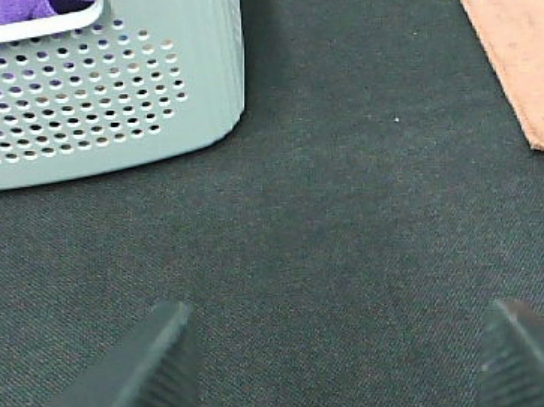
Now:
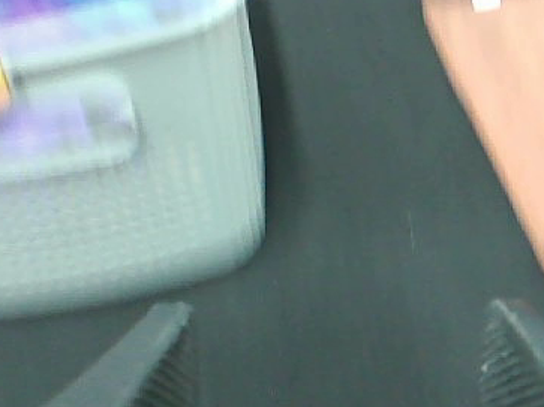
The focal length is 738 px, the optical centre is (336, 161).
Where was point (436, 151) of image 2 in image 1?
[424, 35]
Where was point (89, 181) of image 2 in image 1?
[53, 56]
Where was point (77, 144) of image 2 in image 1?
[36, 13]
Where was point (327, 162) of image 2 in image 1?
[309, 46]
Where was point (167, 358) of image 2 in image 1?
on the gripper
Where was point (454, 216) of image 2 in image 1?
[441, 100]
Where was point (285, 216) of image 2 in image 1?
[265, 101]
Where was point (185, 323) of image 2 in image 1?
on the gripper
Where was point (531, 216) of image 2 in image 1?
[520, 99]
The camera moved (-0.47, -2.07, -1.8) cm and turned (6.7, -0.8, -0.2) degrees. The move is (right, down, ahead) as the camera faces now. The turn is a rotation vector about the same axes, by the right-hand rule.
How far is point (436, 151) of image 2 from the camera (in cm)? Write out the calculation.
Match in image 1: (424, 35)
Lens distortion: small
With the camera's turn undone = (424, 35) rotated by (-6.7, 0.8, 0.2) degrees = (434, 123)
Shift in y = 123 - 151 = -28 px
Pixels from centre = 123 - 161 = -38 px
Depth = (focal length * move down - pixels from centre * move ahead) / shift = (738 * (-2.07) - (-38) * (-1.8)) / (-28) = (-1527.66 - 68.4) / (-28) = -1596.06 / (-28) = 57.0 cm
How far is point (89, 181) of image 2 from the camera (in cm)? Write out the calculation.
Match in image 1: (53, 56)
Lens distortion: small
With the camera's turn undone = (53, 56) rotated by (-6.7, 0.8, 0.2) degrees = (68, 142)
Shift in y = 142 - 181 = -39 px
Pixels from centre = 142 - 161 = -19 px
Depth = (focal length * move down - pixels from centre * move ahead) / shift = (738 * (-2.07) - (-19) * (-1.8)) / (-39) = (-1527.66 - 34.2) / (-39) = -1561.86 / (-39) = 40.0 cm
